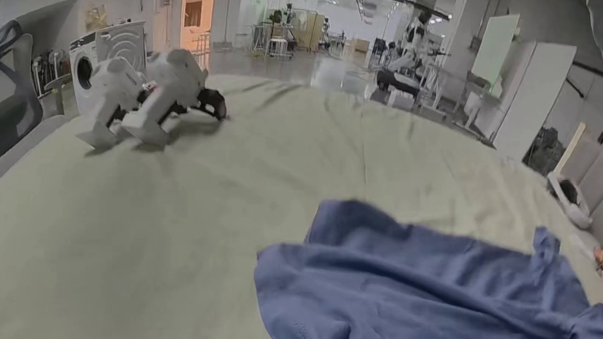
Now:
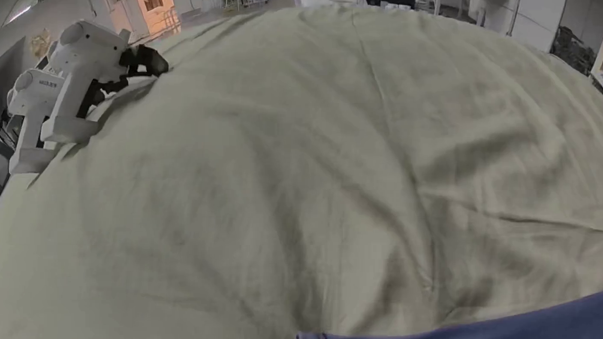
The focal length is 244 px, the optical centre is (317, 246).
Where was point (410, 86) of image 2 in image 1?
[383, 185]
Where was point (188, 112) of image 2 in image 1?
[254, 164]
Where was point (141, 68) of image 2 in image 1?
[209, 107]
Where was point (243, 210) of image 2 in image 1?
[294, 229]
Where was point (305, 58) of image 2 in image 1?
[327, 150]
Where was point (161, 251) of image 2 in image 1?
[248, 236]
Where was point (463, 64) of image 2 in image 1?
[425, 171]
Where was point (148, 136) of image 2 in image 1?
[226, 169]
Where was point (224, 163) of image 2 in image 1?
[283, 205]
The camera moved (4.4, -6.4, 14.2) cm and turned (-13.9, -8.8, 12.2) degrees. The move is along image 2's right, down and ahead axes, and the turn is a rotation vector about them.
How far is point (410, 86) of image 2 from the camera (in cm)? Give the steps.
Match in image 1: (383, 185)
Lens distortion: too large to triangulate
Estimated depth ~ 18.1 cm
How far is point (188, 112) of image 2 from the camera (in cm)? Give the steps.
Match in image 1: (254, 164)
Lens distortion: too large to triangulate
Estimated depth ~ 18.6 cm
